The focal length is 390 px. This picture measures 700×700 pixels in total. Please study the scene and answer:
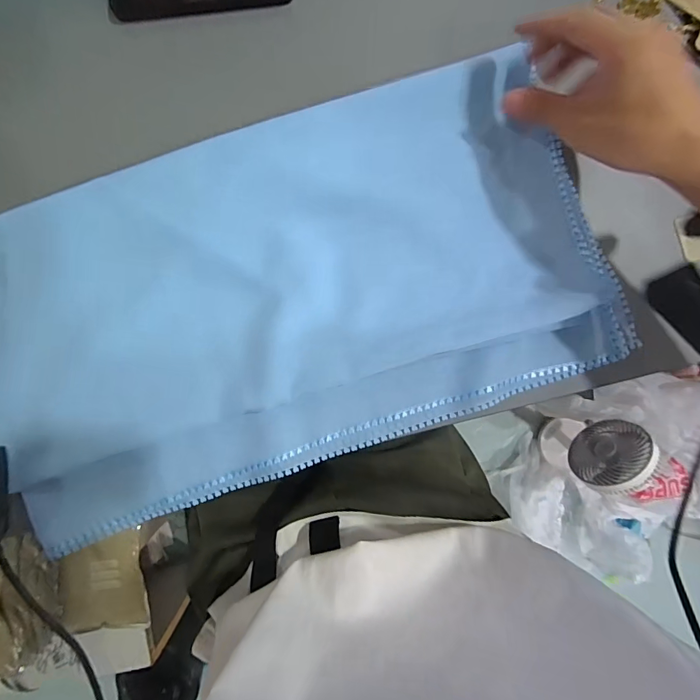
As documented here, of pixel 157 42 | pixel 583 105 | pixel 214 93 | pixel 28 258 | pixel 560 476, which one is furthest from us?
pixel 560 476

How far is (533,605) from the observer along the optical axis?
0.300 metres

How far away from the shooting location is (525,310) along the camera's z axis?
0.341 metres

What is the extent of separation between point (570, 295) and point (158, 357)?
35.5 cm

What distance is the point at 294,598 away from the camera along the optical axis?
13.78 inches

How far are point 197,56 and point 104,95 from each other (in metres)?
0.113

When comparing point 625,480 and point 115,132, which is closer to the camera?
point 115,132

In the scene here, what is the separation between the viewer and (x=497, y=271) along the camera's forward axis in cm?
34.5

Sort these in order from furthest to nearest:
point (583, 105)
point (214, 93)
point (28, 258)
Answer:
point (214, 93) → point (28, 258) → point (583, 105)

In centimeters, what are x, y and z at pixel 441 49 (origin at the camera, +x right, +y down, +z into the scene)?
(10.5, -35.5, 45.5)

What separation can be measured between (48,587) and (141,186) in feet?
2.429

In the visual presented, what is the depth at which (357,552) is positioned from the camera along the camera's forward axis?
36.2 cm

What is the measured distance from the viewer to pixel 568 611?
0.286m

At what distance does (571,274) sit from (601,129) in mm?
112

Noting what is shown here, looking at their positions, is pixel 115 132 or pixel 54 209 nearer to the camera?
pixel 54 209

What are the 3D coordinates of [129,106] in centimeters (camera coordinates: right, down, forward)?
(-23.2, -25.5, 37.7)

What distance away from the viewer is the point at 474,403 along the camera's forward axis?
345 mm

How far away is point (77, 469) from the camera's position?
332 millimetres

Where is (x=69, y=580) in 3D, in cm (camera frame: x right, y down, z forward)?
(-50.0, 40.7, 67.7)

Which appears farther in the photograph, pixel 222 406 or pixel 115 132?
pixel 115 132

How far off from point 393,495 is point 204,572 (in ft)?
0.787

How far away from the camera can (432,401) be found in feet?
1.158

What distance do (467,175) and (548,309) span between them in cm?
13.3
